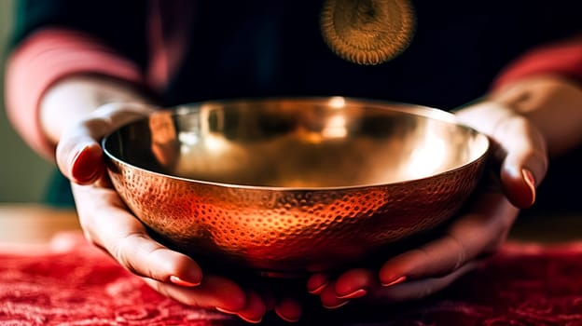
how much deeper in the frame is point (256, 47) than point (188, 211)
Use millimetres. roughly 338mm
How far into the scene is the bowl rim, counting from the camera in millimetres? roughly 632mm
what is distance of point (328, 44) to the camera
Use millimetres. roughly 779mm
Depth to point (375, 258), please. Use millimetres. roughly 470mm
